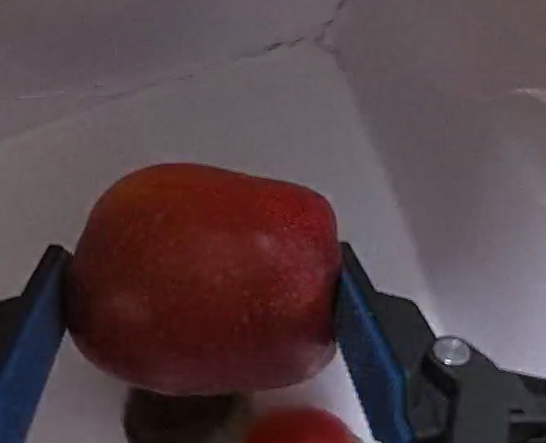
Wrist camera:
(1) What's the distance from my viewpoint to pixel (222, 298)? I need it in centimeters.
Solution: roughly 8.9 cm
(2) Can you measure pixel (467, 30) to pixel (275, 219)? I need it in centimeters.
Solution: roughly 6.2 cm
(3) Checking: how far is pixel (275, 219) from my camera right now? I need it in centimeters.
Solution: roughly 9.6 cm
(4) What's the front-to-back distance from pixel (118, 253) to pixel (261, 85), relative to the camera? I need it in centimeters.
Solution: roughly 7.1 cm
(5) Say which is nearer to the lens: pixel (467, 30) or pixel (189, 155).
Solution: pixel (467, 30)
